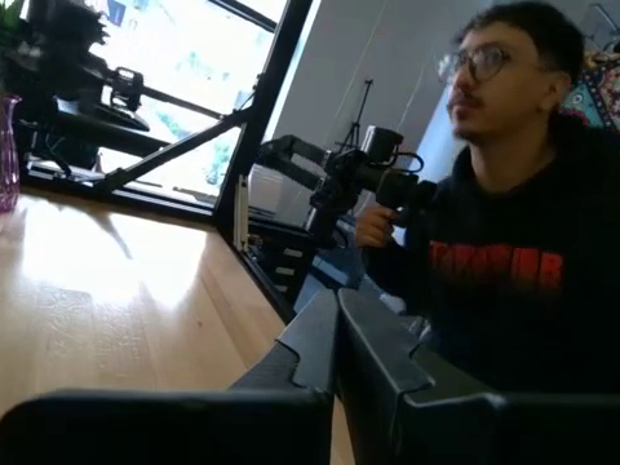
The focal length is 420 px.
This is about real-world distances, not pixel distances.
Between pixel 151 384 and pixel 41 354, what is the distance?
91mm

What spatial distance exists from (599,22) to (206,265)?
414.3 cm

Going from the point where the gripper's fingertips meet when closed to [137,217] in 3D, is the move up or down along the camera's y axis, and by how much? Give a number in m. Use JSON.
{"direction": "up", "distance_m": 0.045}

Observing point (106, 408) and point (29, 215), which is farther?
point (29, 215)

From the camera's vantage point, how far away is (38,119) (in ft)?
2.01

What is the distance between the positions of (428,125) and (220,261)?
3404 millimetres

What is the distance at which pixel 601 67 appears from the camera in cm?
162.7

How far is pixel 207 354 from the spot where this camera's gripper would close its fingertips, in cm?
35.0

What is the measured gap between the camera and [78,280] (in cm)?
45.3

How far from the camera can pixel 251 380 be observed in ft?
0.20

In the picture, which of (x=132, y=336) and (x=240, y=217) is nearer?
(x=132, y=336)

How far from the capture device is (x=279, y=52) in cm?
73.9

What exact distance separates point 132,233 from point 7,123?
215mm

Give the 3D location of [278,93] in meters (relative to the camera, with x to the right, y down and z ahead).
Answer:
(-0.059, -0.254, 0.767)

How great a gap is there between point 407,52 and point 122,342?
3.84 metres

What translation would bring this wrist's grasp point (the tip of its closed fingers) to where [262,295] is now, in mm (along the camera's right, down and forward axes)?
(-76, 71, 498)

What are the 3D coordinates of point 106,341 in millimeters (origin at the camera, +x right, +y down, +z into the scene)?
(-189, 101, 379)

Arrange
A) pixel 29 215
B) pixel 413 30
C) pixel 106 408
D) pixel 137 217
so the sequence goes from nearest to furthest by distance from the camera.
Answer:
pixel 106 408 → pixel 29 215 → pixel 137 217 → pixel 413 30

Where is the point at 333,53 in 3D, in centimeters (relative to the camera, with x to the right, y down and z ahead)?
(19.9, -151.4, 355.2)

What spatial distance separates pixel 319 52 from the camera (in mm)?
3517

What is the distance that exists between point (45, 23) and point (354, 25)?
3396 mm

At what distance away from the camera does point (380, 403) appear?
66mm

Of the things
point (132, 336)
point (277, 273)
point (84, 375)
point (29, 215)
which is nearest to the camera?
point (84, 375)

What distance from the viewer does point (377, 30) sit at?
11.665 ft

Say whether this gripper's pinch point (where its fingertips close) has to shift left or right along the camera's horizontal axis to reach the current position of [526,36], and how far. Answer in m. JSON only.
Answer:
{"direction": "right", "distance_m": 0.285}

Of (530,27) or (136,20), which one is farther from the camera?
(136,20)

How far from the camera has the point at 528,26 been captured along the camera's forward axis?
0.57m
